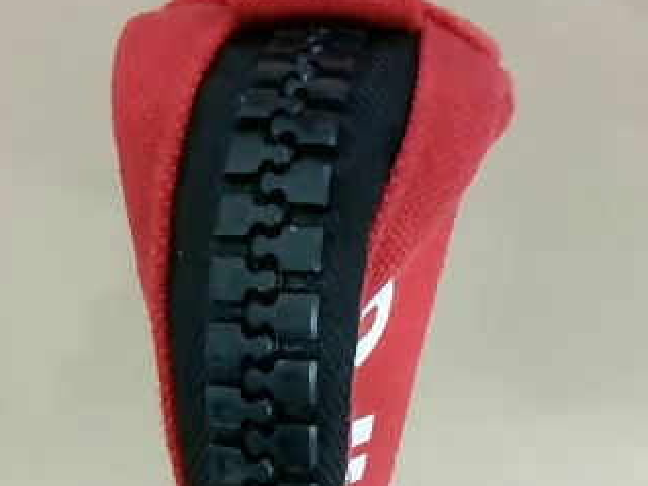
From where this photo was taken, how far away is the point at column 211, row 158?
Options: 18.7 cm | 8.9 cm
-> 8.9 cm
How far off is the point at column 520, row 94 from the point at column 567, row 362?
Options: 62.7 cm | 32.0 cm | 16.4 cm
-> 16.4 cm
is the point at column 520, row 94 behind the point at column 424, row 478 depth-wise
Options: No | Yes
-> No
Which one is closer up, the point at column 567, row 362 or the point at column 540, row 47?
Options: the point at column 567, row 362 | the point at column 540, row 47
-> the point at column 540, row 47
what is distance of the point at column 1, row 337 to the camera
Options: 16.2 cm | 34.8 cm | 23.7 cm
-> 34.8 cm
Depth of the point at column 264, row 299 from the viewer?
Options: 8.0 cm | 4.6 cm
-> 8.0 cm
